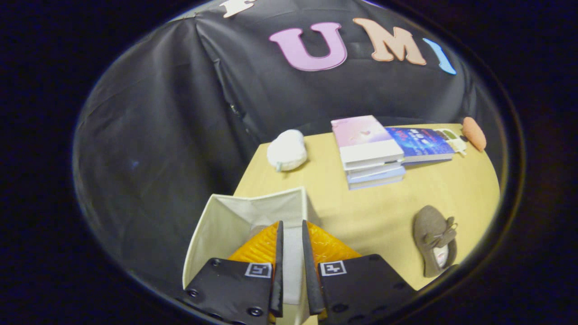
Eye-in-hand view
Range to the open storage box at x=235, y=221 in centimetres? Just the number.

31.2

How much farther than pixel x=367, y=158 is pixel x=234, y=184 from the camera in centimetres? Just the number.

36.3

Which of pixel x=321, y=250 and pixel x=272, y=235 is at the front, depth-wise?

pixel x=321, y=250

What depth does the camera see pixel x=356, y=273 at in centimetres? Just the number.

5.6

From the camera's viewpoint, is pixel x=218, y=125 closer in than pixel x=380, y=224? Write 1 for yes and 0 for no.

0

